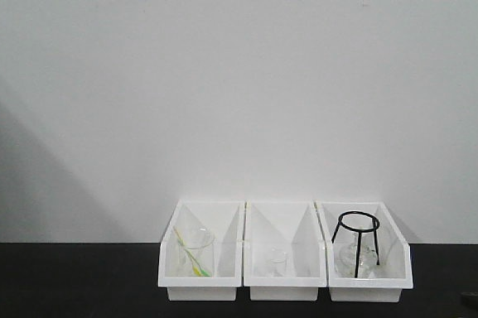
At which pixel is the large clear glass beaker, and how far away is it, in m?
(195, 246), 0.960 m
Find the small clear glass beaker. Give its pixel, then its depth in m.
(275, 257), 0.904 m
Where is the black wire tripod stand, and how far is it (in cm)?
(340, 224), 92.7 cm
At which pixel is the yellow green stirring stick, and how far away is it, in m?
(198, 269), 0.866 m
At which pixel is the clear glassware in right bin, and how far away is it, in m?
(356, 257), 0.855 m
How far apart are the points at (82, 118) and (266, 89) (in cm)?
39.6
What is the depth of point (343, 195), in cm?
92.7
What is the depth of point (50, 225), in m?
0.969
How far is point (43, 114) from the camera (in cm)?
85.7
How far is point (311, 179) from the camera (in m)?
0.917
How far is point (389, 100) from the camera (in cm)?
84.8
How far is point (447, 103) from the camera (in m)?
0.850
